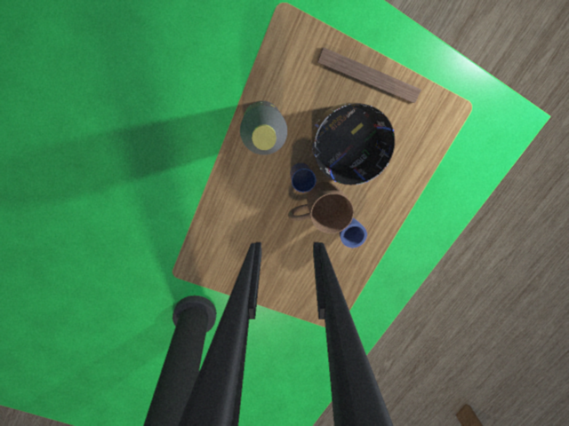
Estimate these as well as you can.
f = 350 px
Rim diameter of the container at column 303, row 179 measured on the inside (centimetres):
4
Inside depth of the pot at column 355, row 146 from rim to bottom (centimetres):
8
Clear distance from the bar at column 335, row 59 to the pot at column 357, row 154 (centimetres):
4
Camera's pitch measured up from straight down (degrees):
22
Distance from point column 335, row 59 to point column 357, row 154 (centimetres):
17
